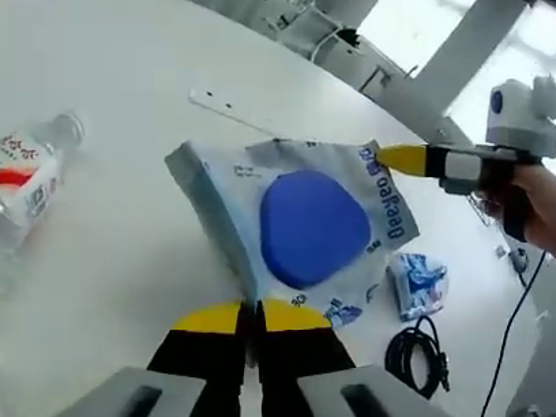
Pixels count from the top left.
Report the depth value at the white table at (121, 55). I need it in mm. About 330 mm
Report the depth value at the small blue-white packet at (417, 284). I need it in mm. About 361 mm
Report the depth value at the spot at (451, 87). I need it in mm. About 2363 mm
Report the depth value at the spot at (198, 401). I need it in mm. About 56 mm
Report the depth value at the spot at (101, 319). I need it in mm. About 152 mm
